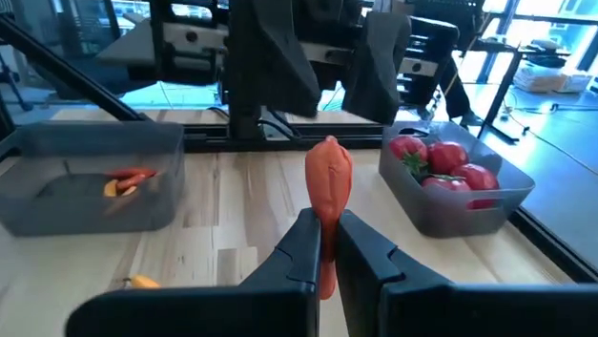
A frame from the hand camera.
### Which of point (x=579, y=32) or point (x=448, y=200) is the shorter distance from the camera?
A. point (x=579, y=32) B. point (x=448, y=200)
B. point (x=448, y=200)

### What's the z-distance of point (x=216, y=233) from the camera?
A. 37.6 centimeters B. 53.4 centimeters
A. 37.6 centimeters

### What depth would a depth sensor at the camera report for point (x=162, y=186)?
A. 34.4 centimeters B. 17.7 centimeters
A. 34.4 centimeters

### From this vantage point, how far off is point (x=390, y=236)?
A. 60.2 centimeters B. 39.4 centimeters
B. 39.4 centimeters

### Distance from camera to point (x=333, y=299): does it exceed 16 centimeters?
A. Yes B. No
A. Yes

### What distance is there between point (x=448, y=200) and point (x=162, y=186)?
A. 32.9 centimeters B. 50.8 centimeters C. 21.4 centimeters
A. 32.9 centimeters

